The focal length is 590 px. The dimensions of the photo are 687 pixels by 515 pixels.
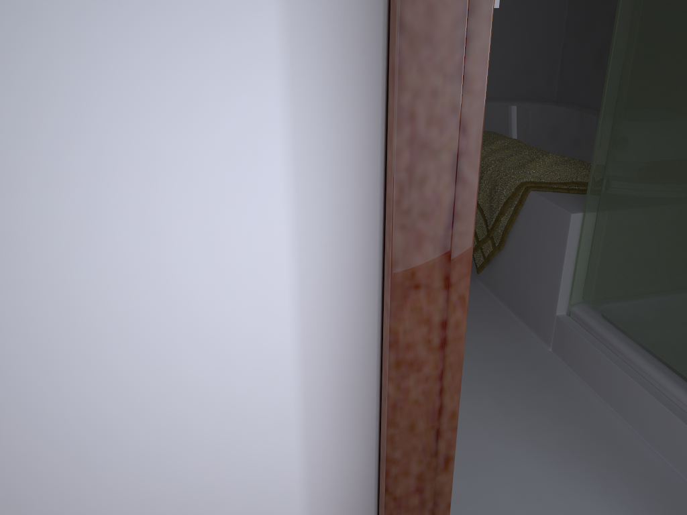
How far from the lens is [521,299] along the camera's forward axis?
2.00m

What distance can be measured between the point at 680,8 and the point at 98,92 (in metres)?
1.33

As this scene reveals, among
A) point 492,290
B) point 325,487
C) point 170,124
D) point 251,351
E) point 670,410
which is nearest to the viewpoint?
point 170,124

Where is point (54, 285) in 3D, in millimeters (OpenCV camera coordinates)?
(-250, 25, 514)

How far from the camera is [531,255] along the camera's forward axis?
75.1 inches

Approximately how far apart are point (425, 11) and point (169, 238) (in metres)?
0.28

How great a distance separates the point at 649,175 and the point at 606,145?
17cm

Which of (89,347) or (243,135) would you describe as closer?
(243,135)

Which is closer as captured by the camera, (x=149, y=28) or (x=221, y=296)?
(x=149, y=28)

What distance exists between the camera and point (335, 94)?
1.66 feet

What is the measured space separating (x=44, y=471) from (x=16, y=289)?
0.20 metres

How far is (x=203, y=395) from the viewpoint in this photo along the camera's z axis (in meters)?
0.59

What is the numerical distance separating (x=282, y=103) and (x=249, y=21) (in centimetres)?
7

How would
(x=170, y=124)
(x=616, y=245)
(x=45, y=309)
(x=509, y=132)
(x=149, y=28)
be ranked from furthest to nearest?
(x=509, y=132)
(x=616, y=245)
(x=45, y=309)
(x=170, y=124)
(x=149, y=28)

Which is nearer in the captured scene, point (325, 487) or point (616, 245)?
point (325, 487)

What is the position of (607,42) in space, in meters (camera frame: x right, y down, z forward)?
(1.33, -1.08, 2.99)

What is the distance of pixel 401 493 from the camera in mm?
639

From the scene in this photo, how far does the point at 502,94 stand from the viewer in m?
3.38

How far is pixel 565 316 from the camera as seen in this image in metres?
1.80

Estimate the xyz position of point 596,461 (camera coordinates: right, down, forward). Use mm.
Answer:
(602, 486, 1414)

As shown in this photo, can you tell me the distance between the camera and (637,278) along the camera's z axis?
5.03 ft

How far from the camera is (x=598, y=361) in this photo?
163 centimetres

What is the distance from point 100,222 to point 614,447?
1385 millimetres
